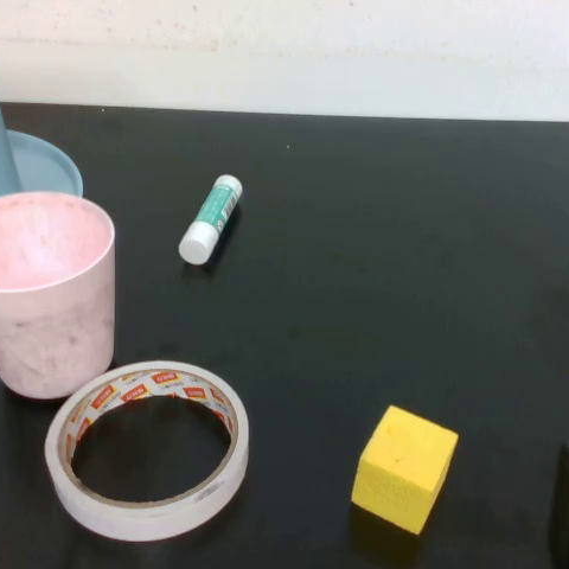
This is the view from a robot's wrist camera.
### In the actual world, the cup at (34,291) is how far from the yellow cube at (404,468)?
About 6.9 inches apart.

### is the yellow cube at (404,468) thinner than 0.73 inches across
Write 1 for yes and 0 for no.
0

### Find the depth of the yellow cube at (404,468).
12.0 inches.

